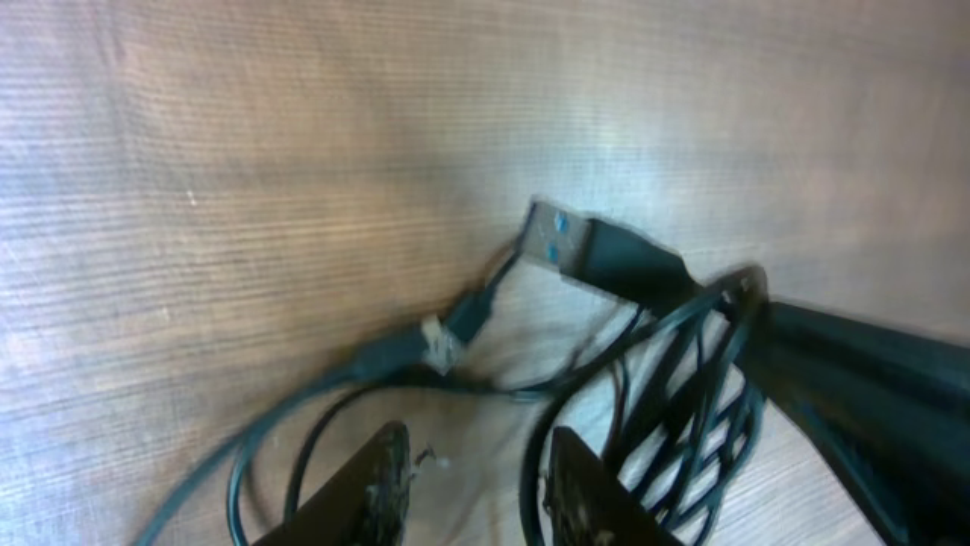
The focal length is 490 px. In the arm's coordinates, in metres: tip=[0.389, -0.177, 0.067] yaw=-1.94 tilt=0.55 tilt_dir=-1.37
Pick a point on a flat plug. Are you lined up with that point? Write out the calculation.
Flat plug: at (560, 240)
Going straight down, the gripper lands at: (374, 339)
Offset right in the picture: about 0.019 m
Offset up in the picture: about 0.040 m
Picture right, in the arm's axes = (cos(yaw), sin(yaw)) = (cos(-1.94), sin(-1.94)) = (-0.361, -0.933)
Picture up, in the arm's axes = (-sin(yaw), cos(yaw)) = (0.933, -0.361)
Move = offset right * picture right + offset up * picture up = 0.019 * (-0.361, -0.933) + 0.040 * (0.933, -0.361) = (0.030, -0.032) m
New position = tip + move = (0.389, -0.177) + (0.030, -0.032) = (0.419, -0.209) m
Distance to move = sqrt(0.030^2 + (-0.032)^2) = 0.044 m
Lined up (within 0.02 m)? 0.044 >= 0.02, so no
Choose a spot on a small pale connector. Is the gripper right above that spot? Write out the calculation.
Small pale connector: at (441, 342)
Going straight down, the gripper lands at: (374, 339)
Offset right in the picture: about 0.024 m
Offset up in the picture: about -0.005 m
Picture right, in the arm's axes = (cos(yaw), sin(yaw)) = (cos(-1.94), sin(-1.94)) = (-0.361, -0.933)
Picture up, in the arm's axes = (-sin(yaw), cos(yaw)) = (0.933, -0.361)
Move = offset right * picture right + offset up * picture up = 0.024 * (-0.361, -0.933) + (-0.005) * (0.933, -0.361) = (-0.013, -0.021) m
New position = tip + move = (0.389, -0.177) + (-0.013, -0.021) = (0.376, -0.198) m
Distance to move = sqrt((-0.013)^2 + (-0.021)^2) = 0.025 m
Lined up (within 0.02 m)? 0.025 >= 0.02, so no
